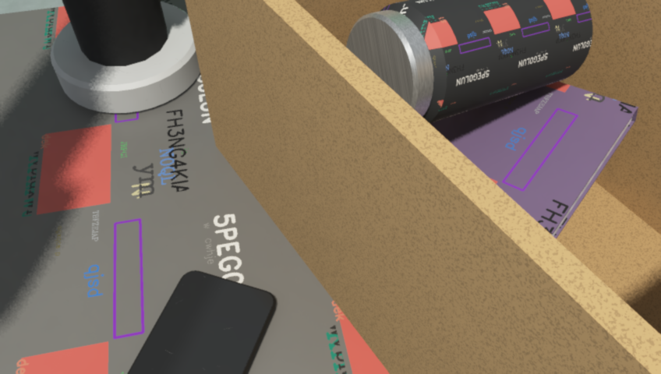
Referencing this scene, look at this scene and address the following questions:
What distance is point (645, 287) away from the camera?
470 millimetres

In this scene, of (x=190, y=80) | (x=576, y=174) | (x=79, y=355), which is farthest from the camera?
(x=190, y=80)

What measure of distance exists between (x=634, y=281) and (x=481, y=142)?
0.165 meters

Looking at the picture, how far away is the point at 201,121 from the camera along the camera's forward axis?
588 millimetres

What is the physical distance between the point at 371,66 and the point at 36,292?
30.4cm

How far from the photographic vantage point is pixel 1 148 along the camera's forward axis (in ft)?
1.863

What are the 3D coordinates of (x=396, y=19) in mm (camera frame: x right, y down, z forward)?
(36, -91, 346)

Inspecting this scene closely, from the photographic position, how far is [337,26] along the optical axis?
1.760 ft

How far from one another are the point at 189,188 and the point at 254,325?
0.147 metres

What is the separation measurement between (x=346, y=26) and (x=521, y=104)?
0.571 ft

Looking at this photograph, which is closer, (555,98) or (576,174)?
(576,174)

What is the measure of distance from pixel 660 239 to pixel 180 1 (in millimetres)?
540

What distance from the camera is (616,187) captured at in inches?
20.37

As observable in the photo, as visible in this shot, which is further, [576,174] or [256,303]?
[256,303]

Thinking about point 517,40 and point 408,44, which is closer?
point 408,44

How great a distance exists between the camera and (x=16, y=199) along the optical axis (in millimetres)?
531

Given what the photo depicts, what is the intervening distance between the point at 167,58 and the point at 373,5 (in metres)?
0.199

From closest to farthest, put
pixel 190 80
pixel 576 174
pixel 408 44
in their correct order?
pixel 408 44 < pixel 576 174 < pixel 190 80

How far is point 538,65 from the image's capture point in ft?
1.276

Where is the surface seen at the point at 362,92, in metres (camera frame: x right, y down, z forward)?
(0.015, -0.043, 0.287)

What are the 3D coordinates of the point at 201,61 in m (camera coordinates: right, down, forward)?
(-0.099, -0.096, 0.486)

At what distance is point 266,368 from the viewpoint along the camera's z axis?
17.09 inches

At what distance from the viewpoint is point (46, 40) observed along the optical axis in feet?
2.188
